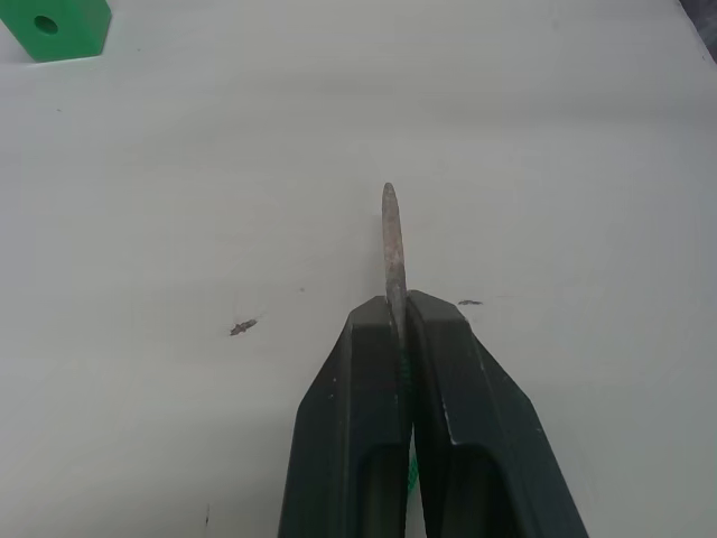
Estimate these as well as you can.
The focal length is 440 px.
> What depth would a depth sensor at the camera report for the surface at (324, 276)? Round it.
13 centimetres
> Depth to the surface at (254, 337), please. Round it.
12 centimetres
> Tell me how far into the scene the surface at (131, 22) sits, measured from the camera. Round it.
21 centimetres
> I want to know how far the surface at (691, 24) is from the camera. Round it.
18 centimetres
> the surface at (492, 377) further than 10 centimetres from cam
no
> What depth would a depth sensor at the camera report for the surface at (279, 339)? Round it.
12 centimetres
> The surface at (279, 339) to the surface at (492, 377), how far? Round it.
7 centimetres
